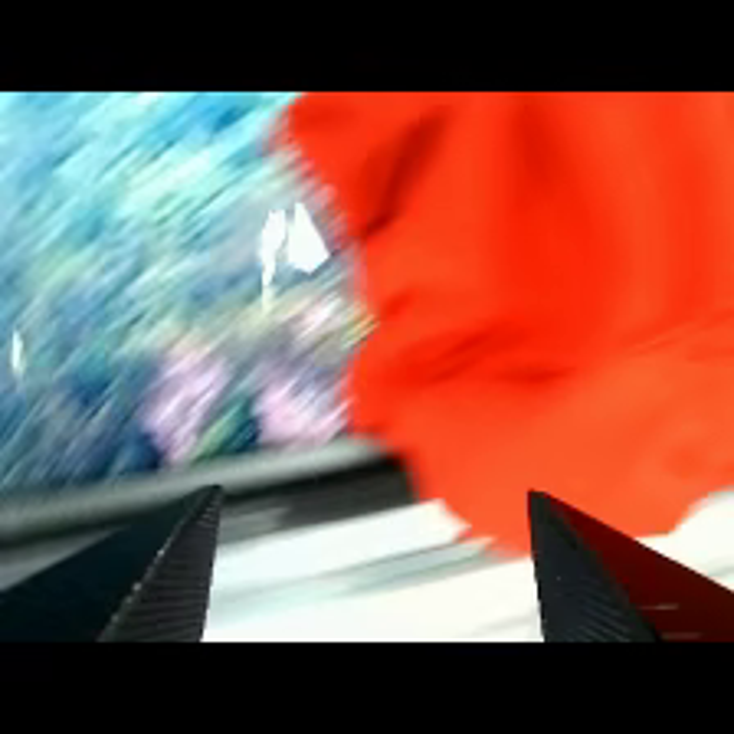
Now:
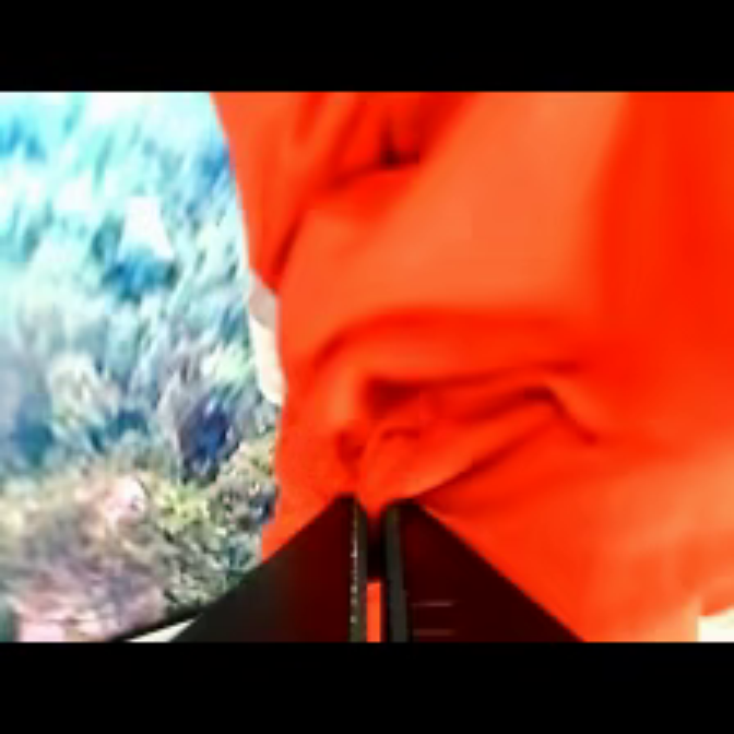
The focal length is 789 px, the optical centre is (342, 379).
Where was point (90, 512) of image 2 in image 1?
[288, 319]
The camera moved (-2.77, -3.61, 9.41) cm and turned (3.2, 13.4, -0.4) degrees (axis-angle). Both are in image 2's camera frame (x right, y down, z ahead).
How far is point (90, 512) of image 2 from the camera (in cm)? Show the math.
Match in image 1: (288, 319)
Lens distortion: small
Corrected for the turn = (288, 319) rotated by (-3.2, -13.4, 0.4) degrees = (97, 361)
Disparity in y = 361 − 512 = -151 px
Pixels from centre = 361 − 379 = -18 px
Depth = (focal length × move down − pixels from centre × move ahead) ÷ disparity = (789 × (-3.61) − (-18) × 9.41) ÷ (-151) = (-2848.29 − (-169.38)) ÷ (-151) = -2678.91 ÷ (-151) = 17.7 cm
